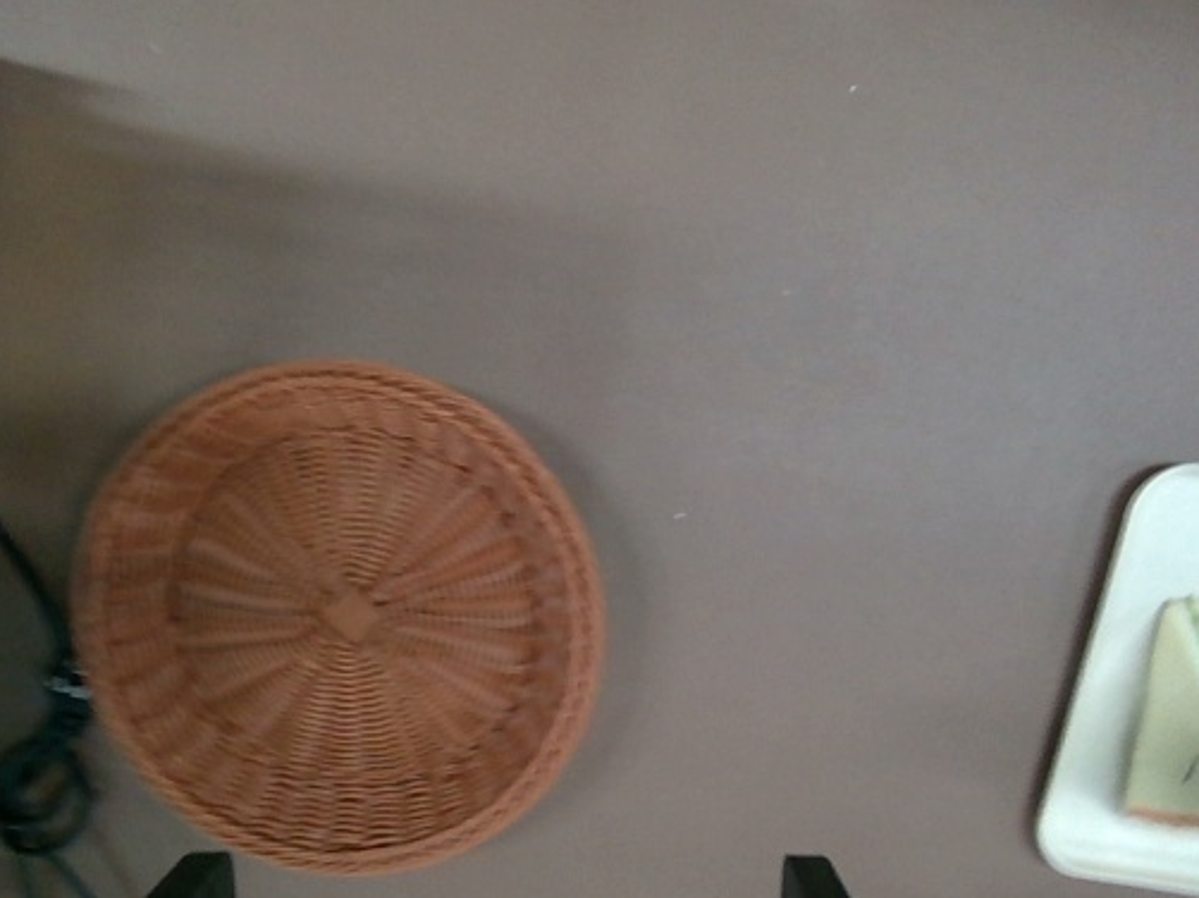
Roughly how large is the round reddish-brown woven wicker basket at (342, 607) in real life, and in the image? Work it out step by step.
True size ≈ 29.1 cm
Opposite edges: (75, 617), (603, 617)
Size in the image = 603 − 75 = 528 px
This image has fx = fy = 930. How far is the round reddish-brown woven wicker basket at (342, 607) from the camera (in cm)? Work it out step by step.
Depth = focal length × true size ÷ size in the image = 930 × 29.1 ÷ 528 = 51.3 cm
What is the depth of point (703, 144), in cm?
51.6
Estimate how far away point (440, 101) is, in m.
0.512
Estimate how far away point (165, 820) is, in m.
0.595
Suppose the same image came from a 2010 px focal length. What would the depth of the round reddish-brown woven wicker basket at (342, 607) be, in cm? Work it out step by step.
Depth = focal length × true size ÷ size in the image = 2010 × 29.1 ÷ 528 = 110.8 cm
